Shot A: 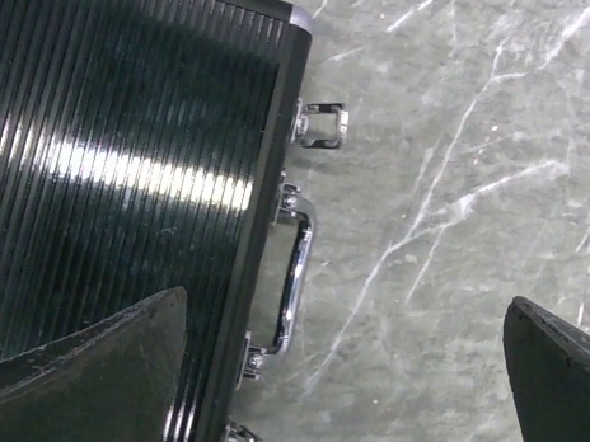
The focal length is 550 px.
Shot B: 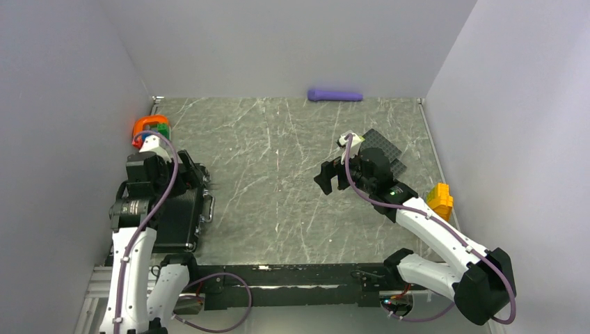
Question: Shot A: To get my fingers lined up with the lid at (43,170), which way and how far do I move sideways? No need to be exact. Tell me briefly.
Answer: Around 0.15 meters left.

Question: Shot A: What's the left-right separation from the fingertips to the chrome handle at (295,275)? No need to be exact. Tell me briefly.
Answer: My estimate is 0.04 meters left.

